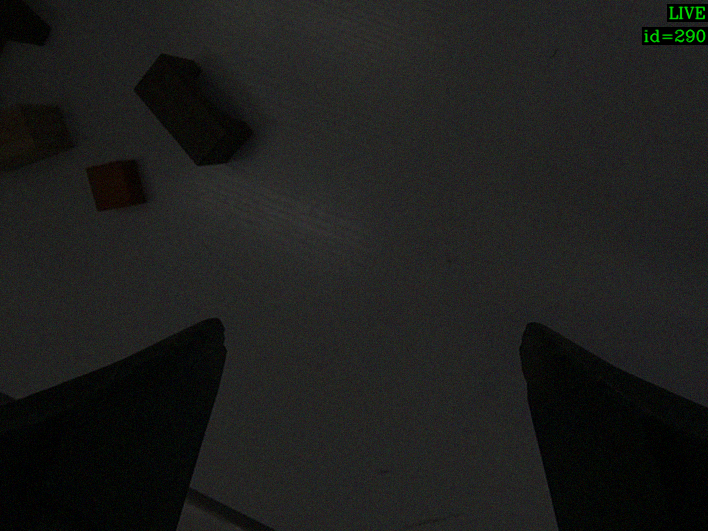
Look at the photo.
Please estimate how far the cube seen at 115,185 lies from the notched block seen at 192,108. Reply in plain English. Around 87 mm, point to point.
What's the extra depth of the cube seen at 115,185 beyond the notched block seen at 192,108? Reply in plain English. The cube seen at 115,185 sits 46 mm further back.
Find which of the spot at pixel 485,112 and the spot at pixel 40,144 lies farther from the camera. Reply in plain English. It's the spot at pixel 40,144.
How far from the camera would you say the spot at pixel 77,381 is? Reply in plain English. Estimated at 102 mm.
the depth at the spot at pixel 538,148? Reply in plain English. About 275 mm from the camera.
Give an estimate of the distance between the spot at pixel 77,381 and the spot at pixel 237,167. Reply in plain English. Somewhere around 248 mm.
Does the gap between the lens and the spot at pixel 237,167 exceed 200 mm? yes
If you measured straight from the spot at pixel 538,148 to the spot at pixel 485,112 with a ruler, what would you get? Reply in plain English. I'd say 35 mm.
